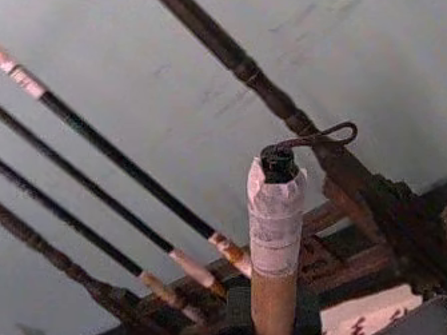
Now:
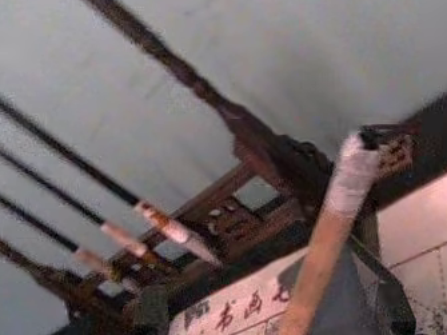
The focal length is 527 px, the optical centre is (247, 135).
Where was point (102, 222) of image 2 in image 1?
[170, 248]
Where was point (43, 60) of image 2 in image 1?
[116, 68]
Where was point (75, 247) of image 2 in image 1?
[139, 271]
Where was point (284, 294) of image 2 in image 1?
out of view
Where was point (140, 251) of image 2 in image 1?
[208, 282]
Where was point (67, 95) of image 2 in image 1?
[137, 105]
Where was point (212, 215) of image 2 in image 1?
hidden
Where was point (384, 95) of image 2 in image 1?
out of view
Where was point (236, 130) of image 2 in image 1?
[328, 166]
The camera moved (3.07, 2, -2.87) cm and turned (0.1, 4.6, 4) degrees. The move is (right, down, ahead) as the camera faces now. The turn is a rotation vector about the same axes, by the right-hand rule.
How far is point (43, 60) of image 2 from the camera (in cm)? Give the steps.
Same point in image 1: (116, 68)
Lens distortion: small
With the camera's turn undone = (116, 68) rotated by (-0.1, -4.6, -4) degrees = (66, 78)
Shift in x = 66 - 43 = 23 px
Pixels from centre = 66 - 247 = -181 px
Depth = (focal length * move right - pixels from centre * move ahead) / shift = (527 * 3.07 - (-181) * (-2.87)) / 23 = (1617.89 - 519.47) / 23 = 1098.42 / 23 = 47.8 cm
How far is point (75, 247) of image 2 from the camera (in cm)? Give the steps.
Same point in image 1: (139, 271)
Lens distortion: small
With the camera's turn undone = (139, 271) rotated by (-0.1, -4.6, -4) degrees = (104, 283)
Shift in y = 283 - 247 = 36 px
Pixels from centre = 283 - 135 = 148 px
Depth = (focal length * move down - pixels from centre * move ahead) / shift = (527 * 2 - 148 * (-2.87)) / 36 = (1054 - (-424.76)) / 36 = 1478.76 / 36 = 41.1 cm
